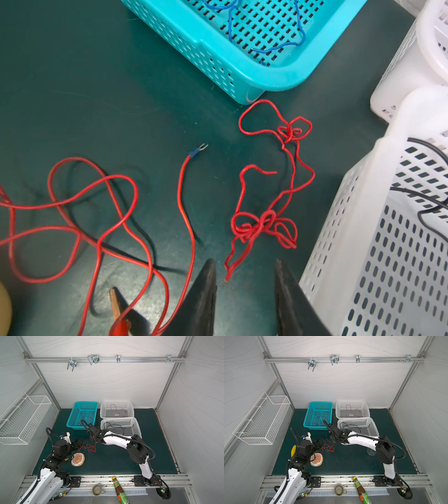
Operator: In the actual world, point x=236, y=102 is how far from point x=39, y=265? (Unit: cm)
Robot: About 23.3 cm
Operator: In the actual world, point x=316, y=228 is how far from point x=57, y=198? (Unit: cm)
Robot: About 25.7 cm
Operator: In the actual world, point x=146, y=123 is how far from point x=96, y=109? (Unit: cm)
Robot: About 5.1 cm
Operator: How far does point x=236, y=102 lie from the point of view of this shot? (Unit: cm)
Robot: About 22.3 cm
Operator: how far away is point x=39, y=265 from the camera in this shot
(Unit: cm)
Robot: About 18.4 cm
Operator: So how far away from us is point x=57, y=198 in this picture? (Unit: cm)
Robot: About 19.4 cm
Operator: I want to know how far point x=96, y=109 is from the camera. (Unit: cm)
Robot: About 21.2 cm
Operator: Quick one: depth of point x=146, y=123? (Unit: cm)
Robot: About 21.2 cm
